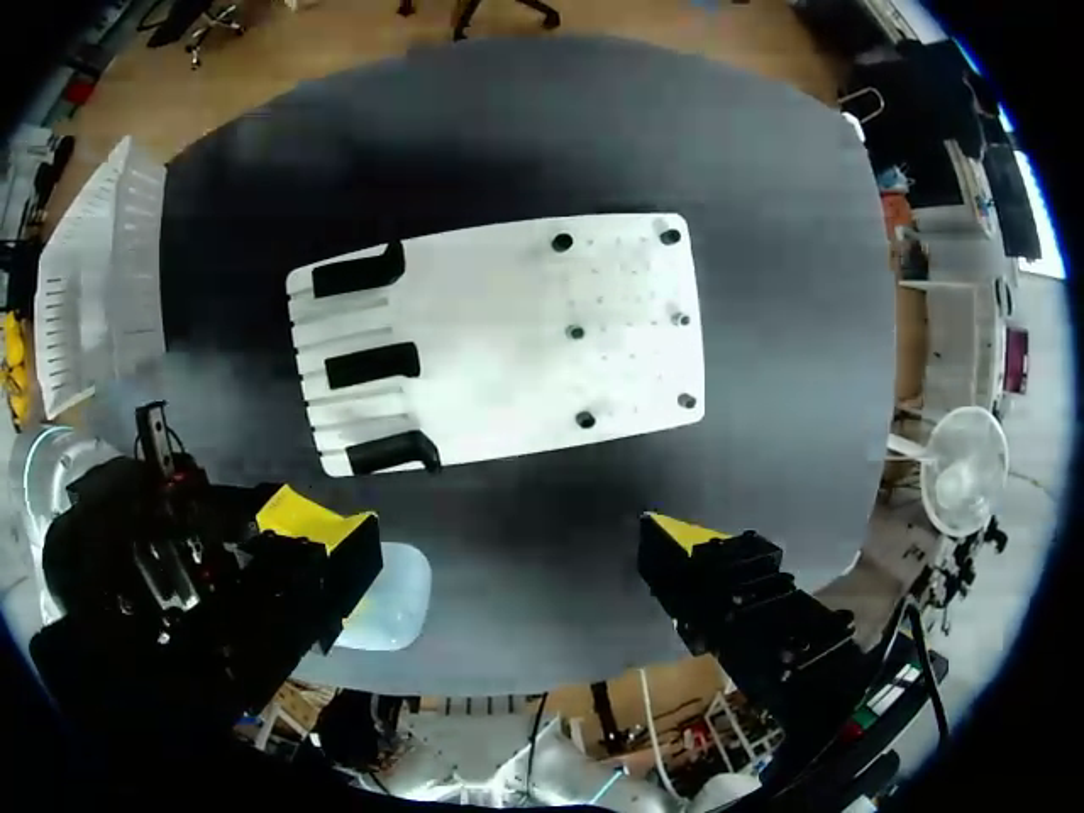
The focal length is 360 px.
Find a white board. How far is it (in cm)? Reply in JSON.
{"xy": [536, 337], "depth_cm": 23.5}
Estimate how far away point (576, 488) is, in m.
0.27
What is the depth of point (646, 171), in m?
0.22
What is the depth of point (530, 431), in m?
0.25
